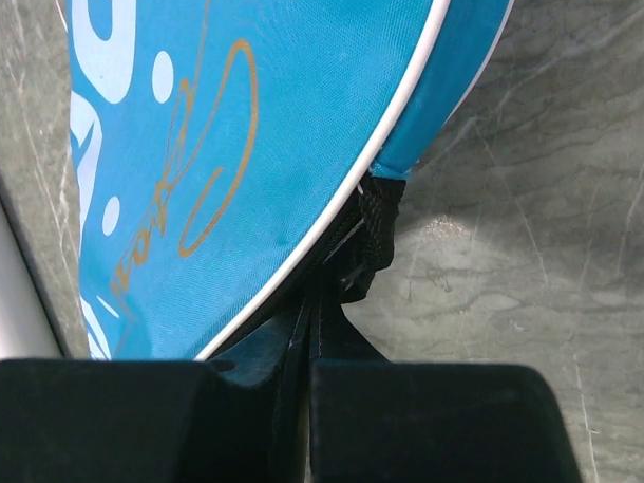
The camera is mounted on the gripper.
**Question:** Hey, which is nearer the camera, the surface at column 60, row 109 or the surface at column 16, row 166? Return JSON.
**Answer:** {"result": "surface at column 60, row 109"}

**Question:** The surface at column 270, row 109 is how far from the camera? Use cm. Return JSON.
**Answer:** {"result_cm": 11.4}

**Question:** Is the camera more than 5 centimetres away from the surface at column 337, row 423? Return JSON.
**Answer:** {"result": false}

**Question:** How far away from the viewer does the surface at column 439, row 207 sit? Use cm. Return JSON.
**Answer:** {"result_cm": 17.2}

**Question:** Estimate depth: the surface at column 134, row 281. Use cm. Return JSON.
**Answer:** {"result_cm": 18.7}

**Question:** In this picture, how far from the camera is the surface at column 343, row 347? Use cm. Return JSON.
**Answer:** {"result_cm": 8.6}

**Question:** How far is it from the surface at column 270, row 109 over to the surface at column 134, row 281? Use cm. Return JSON.
**Answer:** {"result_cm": 11.4}

